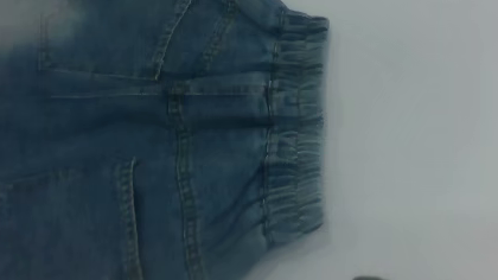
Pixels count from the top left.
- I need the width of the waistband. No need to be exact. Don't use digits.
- four centimetres
